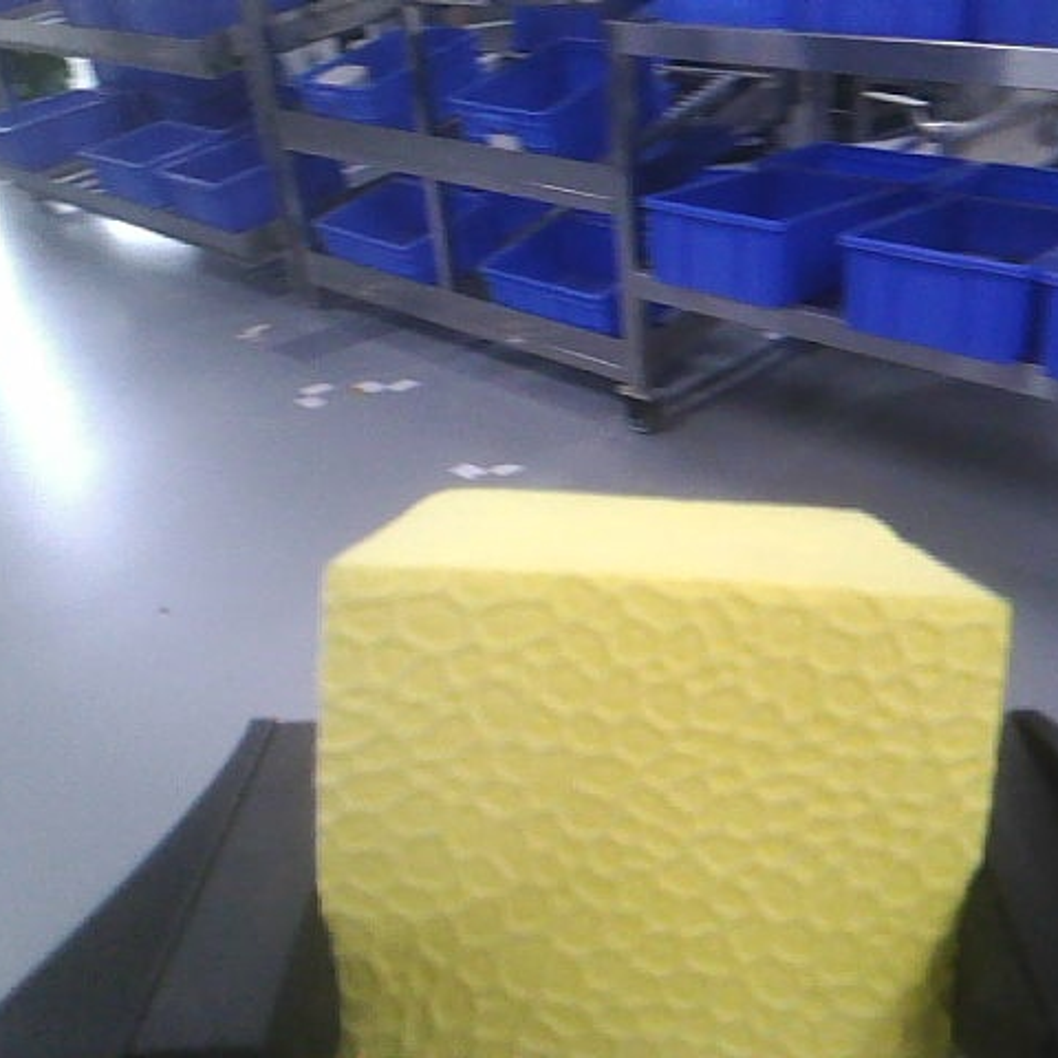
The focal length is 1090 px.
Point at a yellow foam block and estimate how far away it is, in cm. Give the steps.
Location: (657, 750)
Opposite edges: (318, 774), (990, 774)
Span in pixels = 990 - 318 = 672 px
Real span ≈ 5.5 cm
Distance = focal length · real span / span in pixels = 1090 · 5.5 / 672 = 8.9 cm
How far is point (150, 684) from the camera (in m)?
1.803
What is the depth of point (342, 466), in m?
2.457
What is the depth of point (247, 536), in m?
2.203
